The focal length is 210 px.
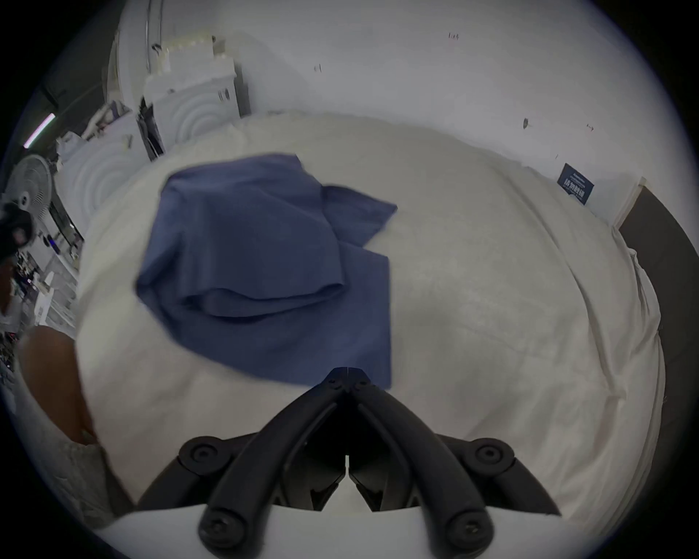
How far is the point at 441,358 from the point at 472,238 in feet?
0.512

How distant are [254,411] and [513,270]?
0.944ft

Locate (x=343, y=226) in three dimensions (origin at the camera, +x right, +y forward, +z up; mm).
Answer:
(-7, 220, 58)

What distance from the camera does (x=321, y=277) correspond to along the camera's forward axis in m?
0.165

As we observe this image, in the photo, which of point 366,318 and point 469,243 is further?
point 469,243

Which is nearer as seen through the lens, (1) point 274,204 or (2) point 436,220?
(1) point 274,204

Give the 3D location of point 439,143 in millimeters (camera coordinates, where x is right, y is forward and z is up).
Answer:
(252, 462, 379)

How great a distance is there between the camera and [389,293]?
0.176 meters

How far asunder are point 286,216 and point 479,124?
0.878 m

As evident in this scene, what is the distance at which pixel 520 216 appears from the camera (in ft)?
0.845

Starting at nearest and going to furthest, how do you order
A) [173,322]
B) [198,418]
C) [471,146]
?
[198,418] → [173,322] → [471,146]

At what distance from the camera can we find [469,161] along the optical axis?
392 mm

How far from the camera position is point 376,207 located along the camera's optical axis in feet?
0.784

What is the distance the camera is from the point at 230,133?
592 mm

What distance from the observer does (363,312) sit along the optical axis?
0.164 meters

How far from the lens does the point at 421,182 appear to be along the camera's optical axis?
0.972 feet

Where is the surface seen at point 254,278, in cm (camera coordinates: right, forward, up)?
(-7.7, 15.6, 0.1)

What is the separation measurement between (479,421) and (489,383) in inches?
1.23

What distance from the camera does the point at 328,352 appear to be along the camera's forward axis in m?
0.147

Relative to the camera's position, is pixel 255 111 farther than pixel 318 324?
Yes

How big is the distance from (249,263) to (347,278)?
0.084m

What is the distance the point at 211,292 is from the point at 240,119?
1211 millimetres

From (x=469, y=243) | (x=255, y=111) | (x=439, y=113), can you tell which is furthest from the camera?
(x=255, y=111)
